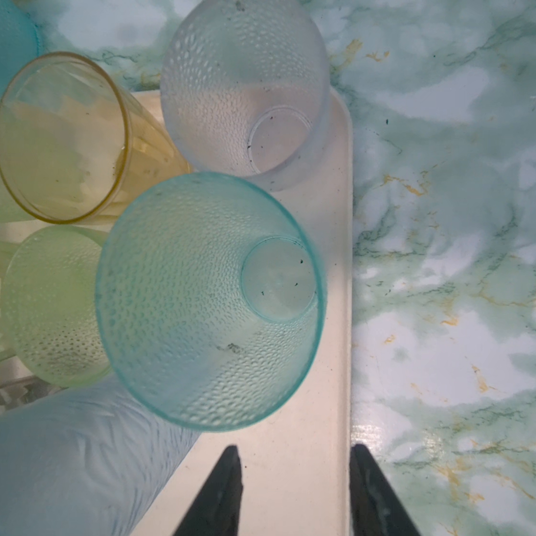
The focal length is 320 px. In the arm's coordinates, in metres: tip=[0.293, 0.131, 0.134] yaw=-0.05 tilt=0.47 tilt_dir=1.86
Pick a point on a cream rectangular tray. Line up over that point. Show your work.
Cream rectangular tray: at (295, 517)
Where the gripper would land: (319, 355)
Error right in the picture ≈ -0.018 m
Error up in the picture ≈ -0.108 m
Picture right, in the arm's axes = (cos(yaw), sin(yaw)) = (cos(-0.05), sin(-0.05)) = (0.999, -0.050)
Picture up, in the arm's axes = (-sin(yaw), cos(yaw)) = (0.050, 0.999)
Move = error right × picture right + error up × picture up = -0.018 × (0.999, -0.050) + (-0.108) × (0.050, 0.999) = (-0.023, -0.107) m
Target = tip + move = (0.293, 0.131) + (-0.023, -0.107) = (0.270, 0.024) m
Distance to move = √((-0.023)² + (-0.107)²) = 0.109 m
Lined up to begin with (within 0.02 m)? 0.109 ≥ 0.02, so no
